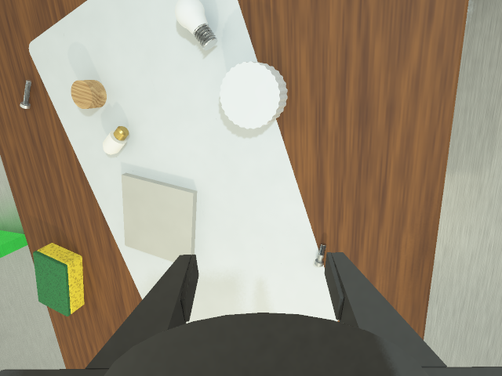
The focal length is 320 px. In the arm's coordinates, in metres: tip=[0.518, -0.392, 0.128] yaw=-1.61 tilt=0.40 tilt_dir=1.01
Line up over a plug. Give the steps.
Plug: pixel (115, 140)
Spot straight below the gripper: (332, 153)
Offset right in the image: about -0.247 m
Offset up in the image: about 0.005 m
Image right, in the arm's axes = (cos(yaw), sin(yaw)) = (cos(-1.61), sin(-1.61)) = (-0.039, -0.999)
Image up, in the arm's axes = (-sin(yaw), cos(yaw)) = (0.999, -0.039)
Move = offset right * image right + offset up * image up = -0.247 * (-0.039, -0.999) + 0.005 * (0.999, -0.039) = (0.015, 0.247) m
Goal = tip + move = (0.518, -0.392) + (0.015, 0.247) = (0.533, -0.145) m
Length of the move = sqrt(0.015^2 + 0.247^2) = 0.247 m
Lined up already (within 0.02 m)? 0.247 >= 0.02, so no
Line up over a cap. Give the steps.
Cap: pixel (252, 94)
Spot straight below the gripper: (332, 153)
Offset right in the image: about -0.070 m
Offset up in the image: about 0.056 m
Image right, in the arm's axes = (cos(yaw), sin(yaw)) = (cos(-1.61), sin(-1.61)) = (-0.039, -0.999)
Image up, in the arm's axes = (-sin(yaw), cos(yaw)) = (0.999, -0.039)
Move = offset right * image right + offset up * image up = -0.070 * (-0.039, -0.999) + 0.056 * (0.999, -0.039) = (0.059, 0.068) m
Goal = tip + move = (0.518, -0.392) + (0.059, 0.068) = (0.577, -0.324) m
Length of the move = sqrt(0.059^2 + 0.068^2) = 0.090 m
Lined up already (within 0.02 m)? 0.090 >= 0.02, so no
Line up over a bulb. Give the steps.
Bulb: pixel (195, 22)
Spot straight below the gripper: (332, 153)
Offset right in the image: about -0.126 m
Offset up in the image: about 0.120 m
Image right, in the arm's axes = (cos(yaw), sin(yaw)) = (cos(-1.61), sin(-1.61)) = (-0.039, -0.999)
Image up, in the arm's axes = (-sin(yaw), cos(yaw)) = (0.999, -0.039)
Move = offset right * image right + offset up * image up = -0.126 * (-0.039, -0.999) + 0.120 * (0.999, -0.039) = (0.125, 0.121) m
Goal = tip + move = (0.518, -0.392) + (0.125, 0.121) = (0.643, -0.271) m
Length of the move = sqrt(0.125^2 + 0.121^2) = 0.174 m
Lined up already (within 0.02 m)? 0.174 >= 0.02, so no
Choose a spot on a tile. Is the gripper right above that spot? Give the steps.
Tile: pixel (158, 217)
Spot straight below the gripper: (332, 153)
Offset right in the image: about -0.208 m
Offset up in the image: about -0.091 m
Image right, in the arm's axes = (cos(yaw), sin(yaw)) = (cos(-1.61), sin(-1.61)) = (-0.039, -0.999)
Image up, in the arm's axes = (-sin(yaw), cos(yaw)) = (0.999, -0.039)
Move = offset right * image right + offset up * image up = -0.208 * (-0.039, -0.999) + (-0.091) * (0.999, -0.039) = (-0.083, 0.211) m
Goal = tip + move = (0.518, -0.392) + (-0.083, 0.211) = (0.435, -0.181) m
Length of the move = sqrt((-0.083)^2 + 0.211^2) = 0.227 m
Lined up (within 0.02 m)? 0.227 >= 0.02, so no
